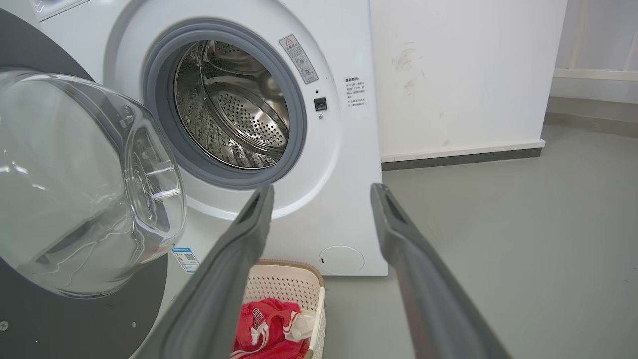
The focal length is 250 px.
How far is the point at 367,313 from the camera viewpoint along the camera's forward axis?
595 millimetres

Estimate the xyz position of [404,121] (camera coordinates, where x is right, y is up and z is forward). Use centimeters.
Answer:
(36.3, 23.1, 101.1)

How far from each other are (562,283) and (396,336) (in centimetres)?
42.0

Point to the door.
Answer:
(75, 329)

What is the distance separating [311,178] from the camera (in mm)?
533

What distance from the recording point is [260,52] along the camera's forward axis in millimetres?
418

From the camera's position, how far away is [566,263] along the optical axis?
59.3 cm

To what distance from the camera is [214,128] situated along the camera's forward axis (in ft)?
2.795

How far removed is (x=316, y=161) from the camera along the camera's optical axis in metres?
0.512

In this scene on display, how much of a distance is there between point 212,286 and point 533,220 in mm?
971

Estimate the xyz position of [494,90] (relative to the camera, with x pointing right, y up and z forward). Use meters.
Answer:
(0.673, 0.328, 0.909)

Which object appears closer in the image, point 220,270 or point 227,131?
point 220,270

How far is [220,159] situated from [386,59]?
2.291 ft

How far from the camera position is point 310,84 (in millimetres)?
435

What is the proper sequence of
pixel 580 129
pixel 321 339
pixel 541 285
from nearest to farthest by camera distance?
pixel 321 339 < pixel 541 285 < pixel 580 129

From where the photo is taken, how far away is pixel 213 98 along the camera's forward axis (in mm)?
882

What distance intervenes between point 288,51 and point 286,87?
5.8 cm

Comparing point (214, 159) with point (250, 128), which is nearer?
point (214, 159)
